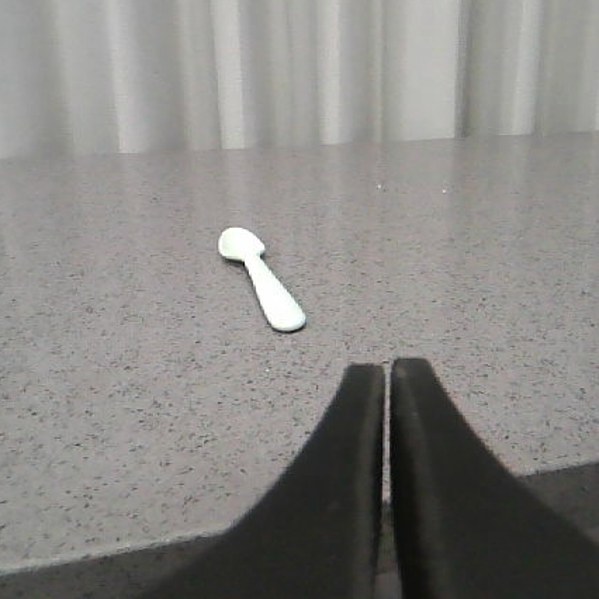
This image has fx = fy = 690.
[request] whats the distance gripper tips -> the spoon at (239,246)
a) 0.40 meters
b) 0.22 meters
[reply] a)
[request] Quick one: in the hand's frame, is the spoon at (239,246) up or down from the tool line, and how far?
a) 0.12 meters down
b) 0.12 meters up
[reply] a)
